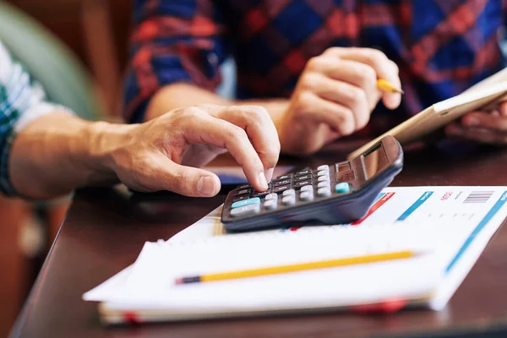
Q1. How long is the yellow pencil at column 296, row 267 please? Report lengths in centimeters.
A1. 17.9 cm

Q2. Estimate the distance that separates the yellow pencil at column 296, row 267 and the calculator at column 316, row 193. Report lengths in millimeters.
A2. 122 mm

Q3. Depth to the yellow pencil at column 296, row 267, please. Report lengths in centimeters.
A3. 66.9 cm

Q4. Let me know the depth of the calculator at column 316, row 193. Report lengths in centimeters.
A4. 77.7 cm

